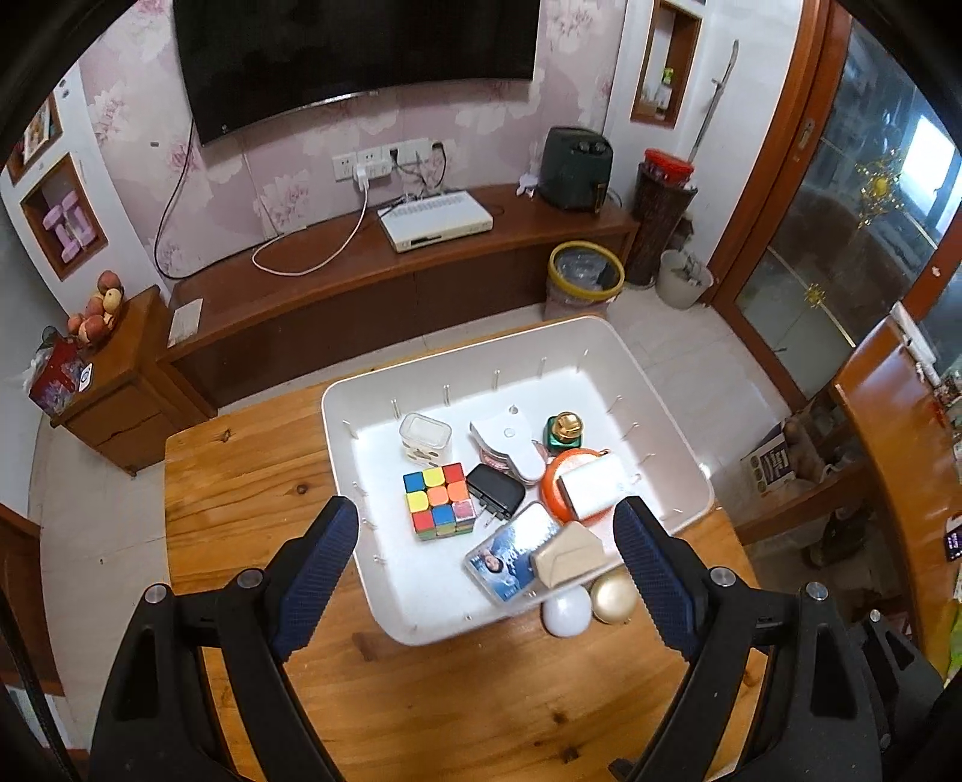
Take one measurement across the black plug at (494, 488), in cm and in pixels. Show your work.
True span ~ 4.0 cm
Edges: (482, 507), (505, 473)
Apparent span = sqrt((505 - 482)**2 + (507 - 473)**2) = 41 px
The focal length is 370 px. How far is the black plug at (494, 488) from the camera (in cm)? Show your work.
Depth = focal length * true span / apparent span = 370 * 4.0 / 41 = 36.1 cm
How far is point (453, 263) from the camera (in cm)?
108.5
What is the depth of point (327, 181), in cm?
100.8
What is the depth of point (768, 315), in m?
1.25
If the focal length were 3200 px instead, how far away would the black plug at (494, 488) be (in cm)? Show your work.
Depth = focal length * true span / apparent span = 3200 * 4.0 / 41 = 312.2 cm
